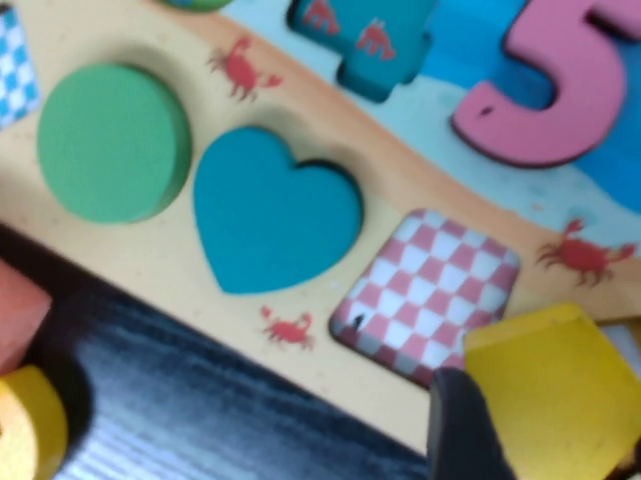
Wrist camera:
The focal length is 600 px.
spatial distance the spot at pixel <236, 83> to the yellow pentagon at <551, 395> - 64 millimeters
the spot at pixel <616, 155> distance from the green circle at <110, 140> - 72 millimeters
the green circle at <110, 140> depth value - 90 millimeters
the yellow pentagon at <551, 395> distance from viewpoint - 85 millimeters
